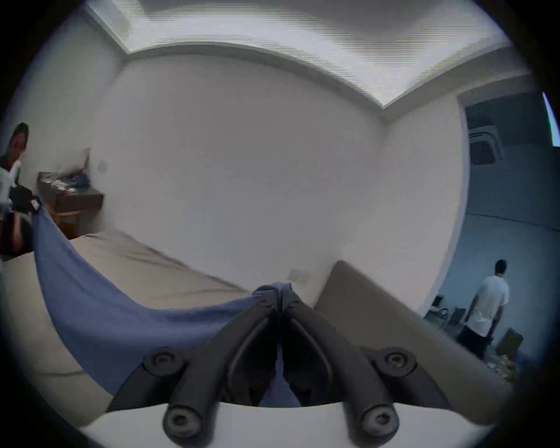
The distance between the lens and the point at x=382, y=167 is 118.4 centimetres.
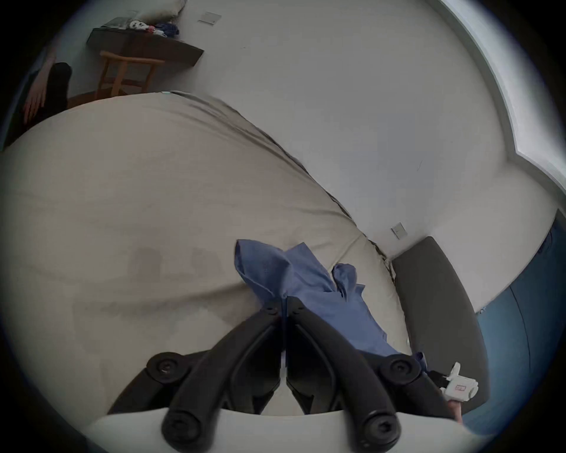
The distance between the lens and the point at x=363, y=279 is 70.3 centimetres.
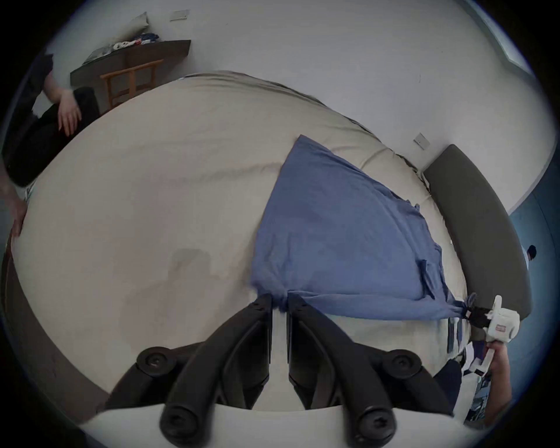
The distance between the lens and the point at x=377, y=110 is 90.0 centimetres.
